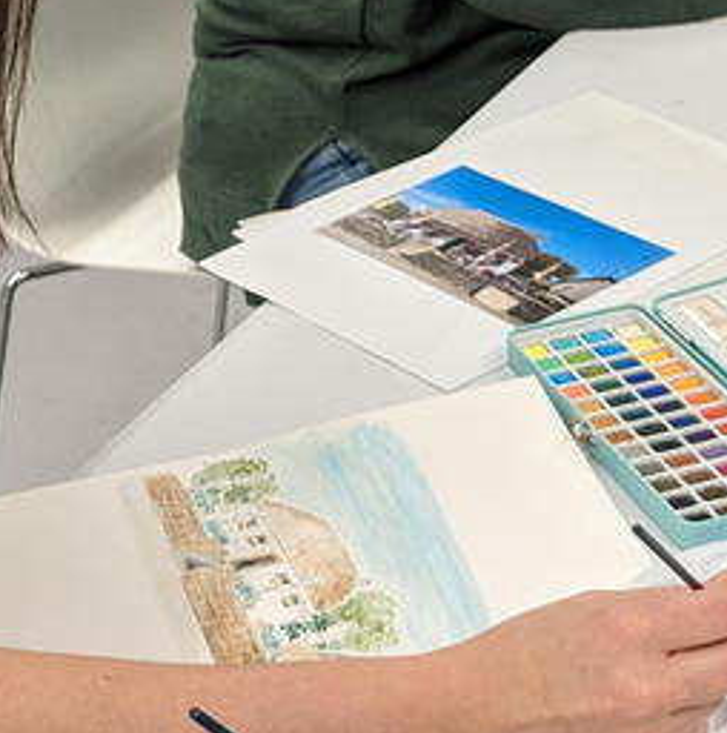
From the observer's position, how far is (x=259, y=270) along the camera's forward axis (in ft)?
4.05

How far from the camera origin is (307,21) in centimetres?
172

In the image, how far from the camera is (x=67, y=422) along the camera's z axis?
243 centimetres

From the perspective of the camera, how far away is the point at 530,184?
1.33 metres

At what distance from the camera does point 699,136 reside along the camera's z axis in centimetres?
139

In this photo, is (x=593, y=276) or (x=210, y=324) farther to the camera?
(x=210, y=324)

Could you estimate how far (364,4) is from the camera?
1.69 metres

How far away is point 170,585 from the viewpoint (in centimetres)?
95

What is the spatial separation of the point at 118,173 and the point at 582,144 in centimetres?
78

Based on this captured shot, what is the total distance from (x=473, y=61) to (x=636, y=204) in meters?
0.46

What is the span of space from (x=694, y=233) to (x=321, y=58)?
571 millimetres

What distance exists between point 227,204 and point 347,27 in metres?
0.20

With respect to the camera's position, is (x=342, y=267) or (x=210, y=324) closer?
(x=342, y=267)

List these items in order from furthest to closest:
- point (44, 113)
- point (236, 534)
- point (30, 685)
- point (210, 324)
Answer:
1. point (210, 324)
2. point (44, 113)
3. point (236, 534)
4. point (30, 685)

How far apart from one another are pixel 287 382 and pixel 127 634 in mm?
251

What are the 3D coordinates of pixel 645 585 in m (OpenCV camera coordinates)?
(0.14, 0.10, 0.95)

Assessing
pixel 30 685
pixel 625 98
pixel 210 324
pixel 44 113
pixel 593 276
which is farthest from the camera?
pixel 210 324

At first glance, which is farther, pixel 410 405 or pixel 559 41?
pixel 559 41

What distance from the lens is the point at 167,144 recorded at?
2100 mm

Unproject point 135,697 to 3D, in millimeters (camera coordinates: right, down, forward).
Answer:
(-94, 136, 806)

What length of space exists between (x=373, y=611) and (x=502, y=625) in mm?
100

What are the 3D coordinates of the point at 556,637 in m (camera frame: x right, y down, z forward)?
(0.08, 0.11, 0.82)

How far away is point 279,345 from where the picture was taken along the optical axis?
46.0 inches
